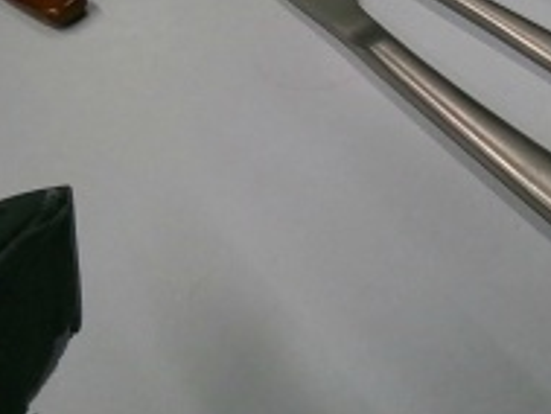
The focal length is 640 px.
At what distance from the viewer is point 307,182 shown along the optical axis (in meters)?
0.159

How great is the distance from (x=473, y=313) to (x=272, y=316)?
43 mm

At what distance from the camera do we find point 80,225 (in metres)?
0.165

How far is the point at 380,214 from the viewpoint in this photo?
0.491 ft

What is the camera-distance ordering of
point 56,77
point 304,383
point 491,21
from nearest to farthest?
point 304,383, point 491,21, point 56,77

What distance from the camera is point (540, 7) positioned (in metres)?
0.179

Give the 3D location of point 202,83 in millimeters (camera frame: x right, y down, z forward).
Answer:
(-21, -37, 186)

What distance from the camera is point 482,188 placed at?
0.486ft

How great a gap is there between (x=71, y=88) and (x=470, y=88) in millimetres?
119

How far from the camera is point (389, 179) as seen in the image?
15.5 cm

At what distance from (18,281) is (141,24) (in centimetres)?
14.9

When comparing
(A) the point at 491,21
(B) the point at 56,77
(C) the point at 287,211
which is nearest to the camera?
(C) the point at 287,211

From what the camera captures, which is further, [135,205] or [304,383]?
[135,205]

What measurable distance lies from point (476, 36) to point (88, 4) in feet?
0.430

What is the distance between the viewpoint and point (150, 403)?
0.445 ft

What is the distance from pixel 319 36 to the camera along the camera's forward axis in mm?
188

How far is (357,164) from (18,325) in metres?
0.101

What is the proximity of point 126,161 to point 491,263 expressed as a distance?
0.322ft

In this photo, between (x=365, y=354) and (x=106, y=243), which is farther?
(x=106, y=243)

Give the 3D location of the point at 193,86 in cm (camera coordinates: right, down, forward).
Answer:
(-2.4, -3.6, 18.6)

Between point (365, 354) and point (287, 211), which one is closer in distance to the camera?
point (365, 354)

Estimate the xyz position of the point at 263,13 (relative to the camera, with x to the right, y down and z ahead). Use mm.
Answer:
(-4, -62, 199)

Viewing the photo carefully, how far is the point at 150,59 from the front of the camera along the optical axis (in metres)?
0.196
